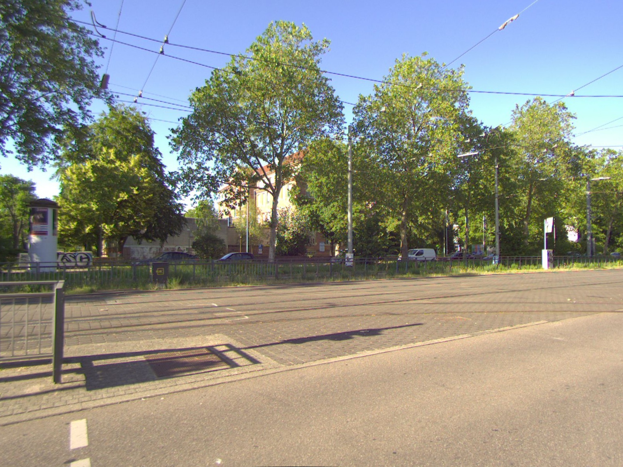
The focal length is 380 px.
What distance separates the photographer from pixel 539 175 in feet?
137

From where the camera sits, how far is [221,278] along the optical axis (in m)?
14.8

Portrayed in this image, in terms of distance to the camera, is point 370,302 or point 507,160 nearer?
point 370,302

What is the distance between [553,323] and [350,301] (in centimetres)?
416

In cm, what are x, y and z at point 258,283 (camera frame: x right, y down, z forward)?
(-192, 173, 1375)

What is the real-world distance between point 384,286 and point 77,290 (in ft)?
31.8

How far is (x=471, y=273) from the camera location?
783 inches

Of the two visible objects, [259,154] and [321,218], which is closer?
[259,154]

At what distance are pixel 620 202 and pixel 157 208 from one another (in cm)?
6581

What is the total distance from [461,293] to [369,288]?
2755 mm

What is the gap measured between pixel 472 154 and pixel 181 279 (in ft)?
101

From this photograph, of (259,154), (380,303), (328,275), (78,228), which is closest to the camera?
(380,303)

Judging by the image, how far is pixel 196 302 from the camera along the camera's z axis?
30.5 ft

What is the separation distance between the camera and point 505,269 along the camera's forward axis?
22554mm

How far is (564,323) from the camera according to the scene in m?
7.14

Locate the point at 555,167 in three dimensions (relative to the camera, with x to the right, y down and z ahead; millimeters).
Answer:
(28680, -7451, 46197)

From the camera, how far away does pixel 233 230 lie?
2845 inches

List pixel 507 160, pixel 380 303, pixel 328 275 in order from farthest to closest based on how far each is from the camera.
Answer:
pixel 507 160 > pixel 328 275 > pixel 380 303

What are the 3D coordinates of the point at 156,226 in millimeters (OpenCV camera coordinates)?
(-19357, -805, 47206)

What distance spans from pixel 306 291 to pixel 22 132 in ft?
57.8

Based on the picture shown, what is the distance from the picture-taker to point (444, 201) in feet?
131

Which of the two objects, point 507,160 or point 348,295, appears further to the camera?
point 507,160

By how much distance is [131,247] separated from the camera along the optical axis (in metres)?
57.1
